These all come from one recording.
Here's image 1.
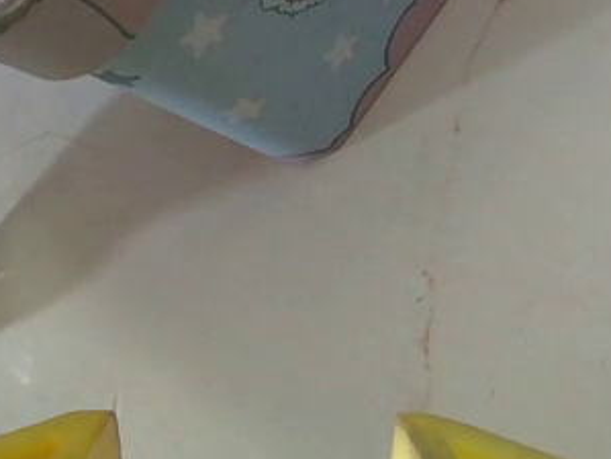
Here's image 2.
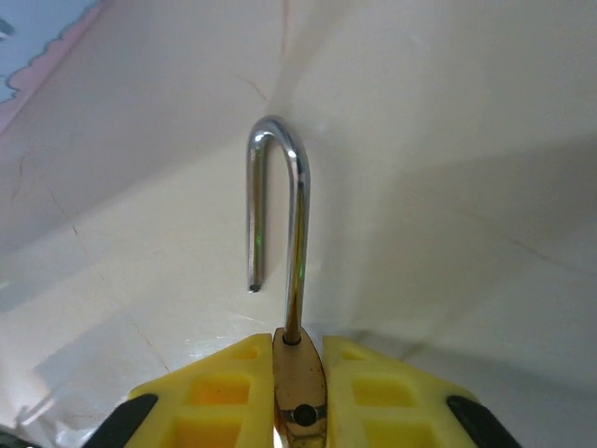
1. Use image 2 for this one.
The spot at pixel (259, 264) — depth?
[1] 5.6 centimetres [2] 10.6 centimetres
2
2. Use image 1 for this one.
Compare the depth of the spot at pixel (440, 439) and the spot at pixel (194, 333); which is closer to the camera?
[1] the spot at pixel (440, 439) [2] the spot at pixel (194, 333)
1
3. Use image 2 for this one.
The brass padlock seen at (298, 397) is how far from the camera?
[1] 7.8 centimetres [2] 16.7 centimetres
1
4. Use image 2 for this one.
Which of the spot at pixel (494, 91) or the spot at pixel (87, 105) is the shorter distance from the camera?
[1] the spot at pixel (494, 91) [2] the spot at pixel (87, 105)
1
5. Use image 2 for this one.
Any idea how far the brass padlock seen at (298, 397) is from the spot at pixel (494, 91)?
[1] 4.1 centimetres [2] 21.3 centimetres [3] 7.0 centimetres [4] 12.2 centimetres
3
